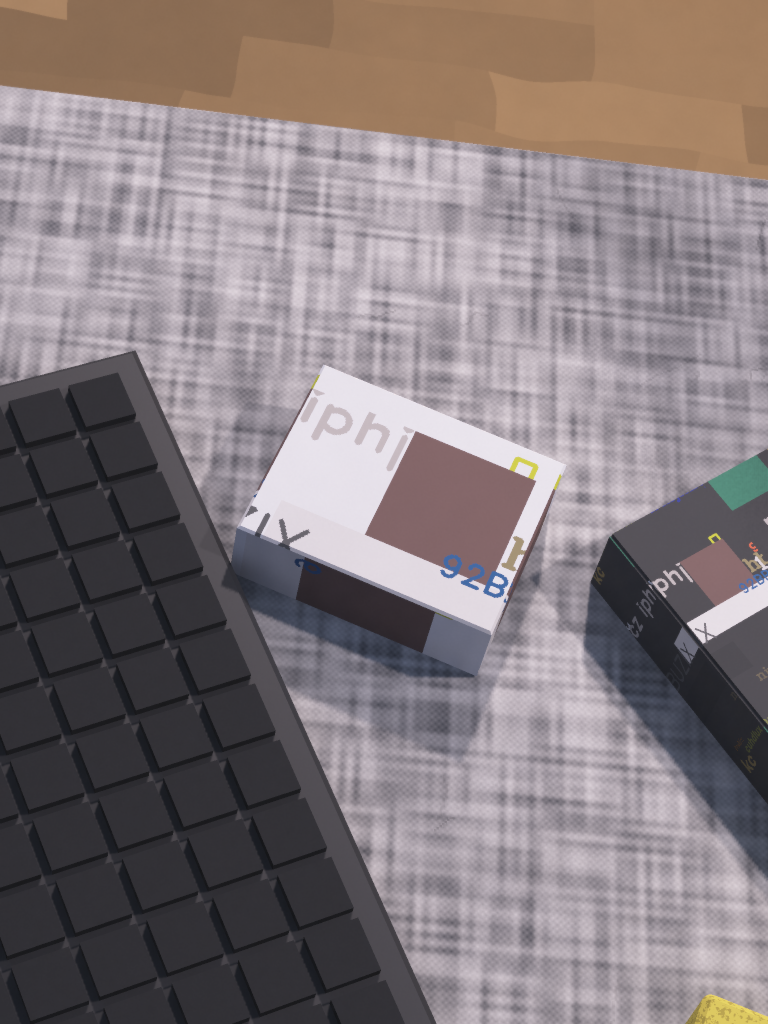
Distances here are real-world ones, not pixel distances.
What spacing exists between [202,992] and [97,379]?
199mm

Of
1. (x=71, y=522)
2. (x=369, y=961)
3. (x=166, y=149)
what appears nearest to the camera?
(x=369, y=961)

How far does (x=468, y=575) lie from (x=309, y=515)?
50 millimetres

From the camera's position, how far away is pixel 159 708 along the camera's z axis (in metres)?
0.68

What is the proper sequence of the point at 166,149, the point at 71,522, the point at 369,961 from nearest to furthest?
1. the point at 369,961
2. the point at 71,522
3. the point at 166,149

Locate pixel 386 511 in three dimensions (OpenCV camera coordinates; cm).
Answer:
(0.1, 0.0, 70.9)

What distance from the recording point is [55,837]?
65.0 cm

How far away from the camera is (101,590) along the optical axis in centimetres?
69.3

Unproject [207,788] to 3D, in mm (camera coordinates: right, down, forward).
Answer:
(-49, 77, 664)

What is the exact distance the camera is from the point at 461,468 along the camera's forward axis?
721 millimetres

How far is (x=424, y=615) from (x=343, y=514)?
0.04 m

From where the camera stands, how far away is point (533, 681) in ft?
2.35

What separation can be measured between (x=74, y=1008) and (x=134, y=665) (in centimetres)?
10.2

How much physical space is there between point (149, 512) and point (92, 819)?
0.331 feet

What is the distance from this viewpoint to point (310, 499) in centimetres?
70.8

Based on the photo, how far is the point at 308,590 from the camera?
71.2 centimetres

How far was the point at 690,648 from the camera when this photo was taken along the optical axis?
0.70 metres

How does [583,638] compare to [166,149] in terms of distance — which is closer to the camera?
[583,638]

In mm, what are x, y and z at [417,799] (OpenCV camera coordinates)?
(10, 83, 690)

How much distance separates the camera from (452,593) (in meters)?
0.70

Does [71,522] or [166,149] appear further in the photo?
[166,149]

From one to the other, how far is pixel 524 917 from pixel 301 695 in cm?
9.2
